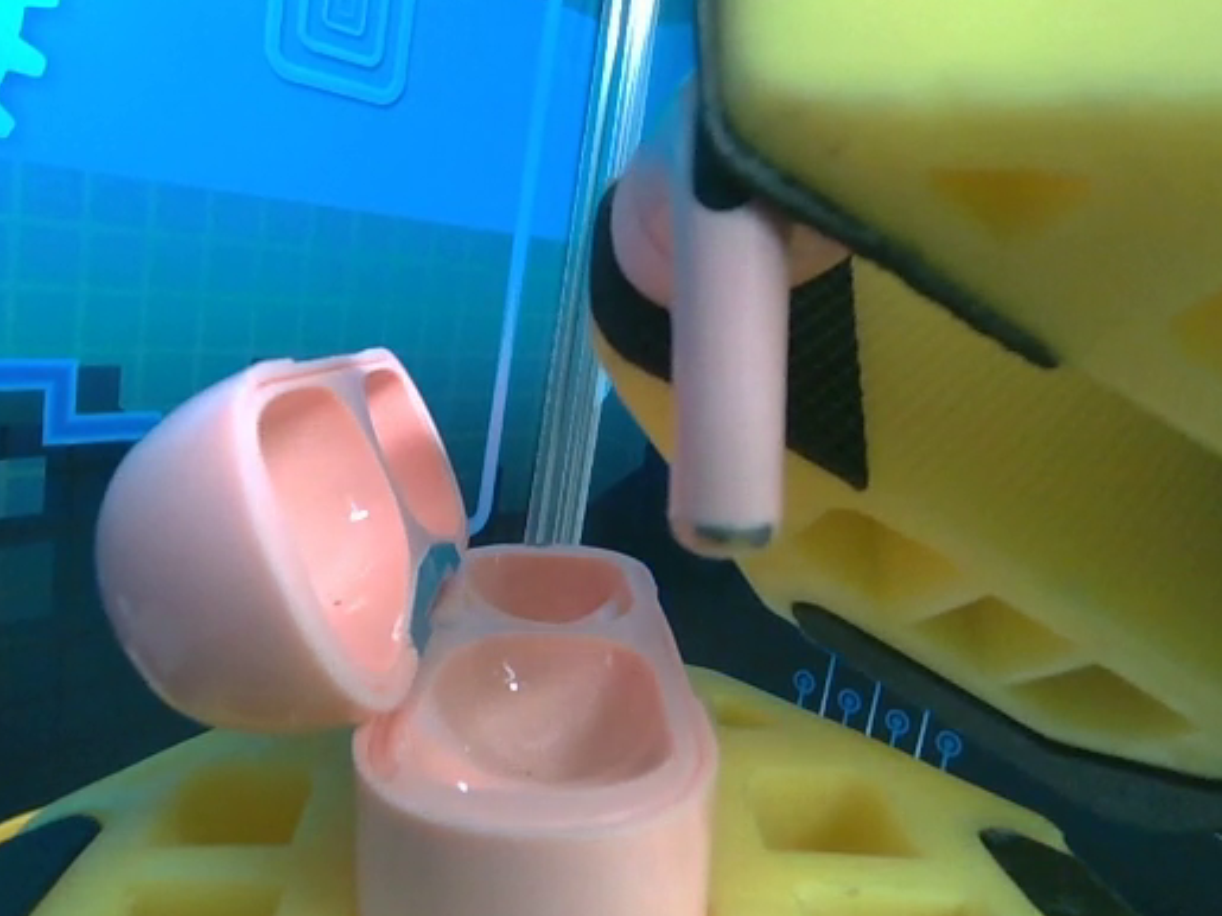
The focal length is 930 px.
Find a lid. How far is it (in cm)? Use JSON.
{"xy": [276, 523], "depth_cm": 5.5}
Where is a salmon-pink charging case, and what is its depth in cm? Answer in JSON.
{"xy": [535, 760], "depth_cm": 6.4}
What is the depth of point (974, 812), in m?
0.065
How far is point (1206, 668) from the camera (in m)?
0.063
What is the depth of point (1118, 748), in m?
0.074
